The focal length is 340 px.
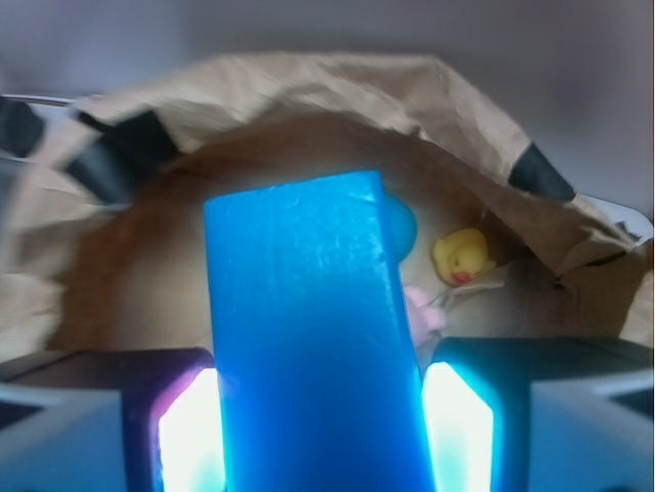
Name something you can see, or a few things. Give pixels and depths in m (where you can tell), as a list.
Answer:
- blue block (306,337)
- round blue ball (401,228)
- yellow duck (462,255): 0.206 m
- brown paper bag (338,87)

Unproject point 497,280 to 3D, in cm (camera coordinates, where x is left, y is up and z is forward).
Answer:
(-11.8, -1.8, 20.8)

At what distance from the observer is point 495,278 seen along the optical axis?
209mm

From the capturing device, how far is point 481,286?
208 mm

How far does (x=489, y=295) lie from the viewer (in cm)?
21.0

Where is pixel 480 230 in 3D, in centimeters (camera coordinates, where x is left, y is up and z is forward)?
(-10.6, 1.3, 20.9)

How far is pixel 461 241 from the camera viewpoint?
0.681ft

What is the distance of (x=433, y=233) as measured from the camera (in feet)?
0.701

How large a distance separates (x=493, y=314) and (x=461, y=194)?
0.079m

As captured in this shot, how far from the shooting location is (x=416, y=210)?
0.702ft

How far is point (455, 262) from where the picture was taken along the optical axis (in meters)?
0.207

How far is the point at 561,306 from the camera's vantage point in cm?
19.3

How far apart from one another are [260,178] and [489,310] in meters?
0.168
